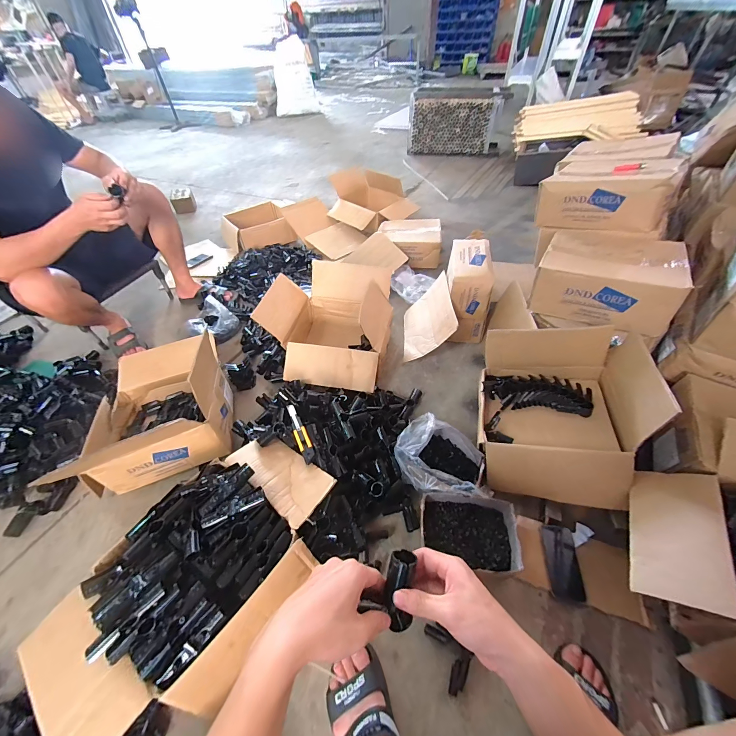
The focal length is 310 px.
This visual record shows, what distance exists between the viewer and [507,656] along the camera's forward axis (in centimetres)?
30.4

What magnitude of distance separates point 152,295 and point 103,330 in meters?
0.413

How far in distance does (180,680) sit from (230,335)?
1043 millimetres

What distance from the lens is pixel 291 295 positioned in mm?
1152

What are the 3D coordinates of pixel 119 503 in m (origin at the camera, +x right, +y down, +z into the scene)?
(-0.675, 0.368, 0.846)

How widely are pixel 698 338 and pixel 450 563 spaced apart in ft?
2.829

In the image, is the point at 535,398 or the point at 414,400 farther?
the point at 414,400

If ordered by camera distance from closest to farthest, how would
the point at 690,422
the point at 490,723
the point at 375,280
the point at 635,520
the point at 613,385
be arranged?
1. the point at 490,723
2. the point at 635,520
3. the point at 690,422
4. the point at 613,385
5. the point at 375,280

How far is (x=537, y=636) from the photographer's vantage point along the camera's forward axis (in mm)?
640

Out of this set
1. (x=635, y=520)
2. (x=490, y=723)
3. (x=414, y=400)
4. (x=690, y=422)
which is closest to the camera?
(x=490, y=723)

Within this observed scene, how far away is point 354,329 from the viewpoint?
4.176 ft

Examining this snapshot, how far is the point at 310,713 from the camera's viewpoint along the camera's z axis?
1.902 feet

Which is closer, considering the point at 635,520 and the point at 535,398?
the point at 635,520

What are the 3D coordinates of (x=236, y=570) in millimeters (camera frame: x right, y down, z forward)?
(-255, 394, 604)

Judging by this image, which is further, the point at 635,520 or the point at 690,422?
the point at 690,422

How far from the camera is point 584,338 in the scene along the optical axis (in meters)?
0.859

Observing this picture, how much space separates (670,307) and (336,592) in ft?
3.035

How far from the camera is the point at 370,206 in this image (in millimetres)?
2258

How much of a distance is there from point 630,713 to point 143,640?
0.871 meters

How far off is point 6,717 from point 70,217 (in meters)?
1.132

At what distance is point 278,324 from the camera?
3.455 feet

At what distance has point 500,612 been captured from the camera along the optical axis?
32.5 cm

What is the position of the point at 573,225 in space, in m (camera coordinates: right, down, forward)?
(0.673, -0.469, 1.022)
